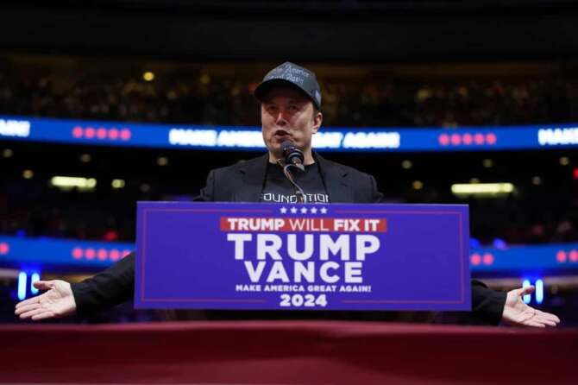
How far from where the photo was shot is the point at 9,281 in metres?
14.8

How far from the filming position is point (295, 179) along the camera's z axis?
2.11m

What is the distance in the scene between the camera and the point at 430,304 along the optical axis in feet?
4.81

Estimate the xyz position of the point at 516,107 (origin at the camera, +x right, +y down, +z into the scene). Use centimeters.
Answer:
(488, -182, 1484)

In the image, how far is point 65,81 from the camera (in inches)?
686

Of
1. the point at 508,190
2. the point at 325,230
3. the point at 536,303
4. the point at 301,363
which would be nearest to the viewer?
the point at 301,363

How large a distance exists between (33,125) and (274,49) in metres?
5.46

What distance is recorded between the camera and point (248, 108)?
15.0 meters

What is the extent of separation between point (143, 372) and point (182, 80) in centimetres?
1692

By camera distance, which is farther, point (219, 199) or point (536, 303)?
point (536, 303)

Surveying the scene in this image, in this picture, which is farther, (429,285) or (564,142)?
(564,142)

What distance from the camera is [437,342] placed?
1.01 meters

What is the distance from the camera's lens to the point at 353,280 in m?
1.46

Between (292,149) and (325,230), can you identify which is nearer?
(325,230)

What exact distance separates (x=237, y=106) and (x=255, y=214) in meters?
13.8

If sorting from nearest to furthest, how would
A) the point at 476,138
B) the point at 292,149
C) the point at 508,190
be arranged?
1. the point at 292,149
2. the point at 476,138
3. the point at 508,190

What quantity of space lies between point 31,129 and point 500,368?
13.7 m

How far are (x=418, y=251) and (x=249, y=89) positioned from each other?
1558cm

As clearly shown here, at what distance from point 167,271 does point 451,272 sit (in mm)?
603

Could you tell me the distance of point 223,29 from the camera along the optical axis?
15734mm

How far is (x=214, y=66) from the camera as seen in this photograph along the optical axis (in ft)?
58.0

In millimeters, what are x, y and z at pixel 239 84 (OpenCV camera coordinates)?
(-1256, -2740, 17484)

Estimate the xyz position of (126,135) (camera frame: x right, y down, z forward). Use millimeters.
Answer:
(-3283, -1158, 13945)
